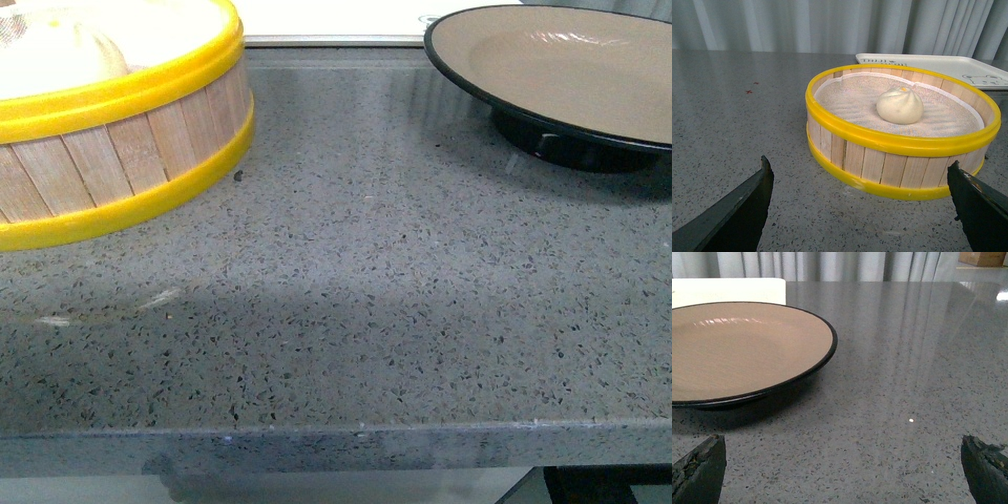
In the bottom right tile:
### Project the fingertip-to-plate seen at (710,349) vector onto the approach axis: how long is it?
21.7 cm.

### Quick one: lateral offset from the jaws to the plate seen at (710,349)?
Left by 12.2 cm.

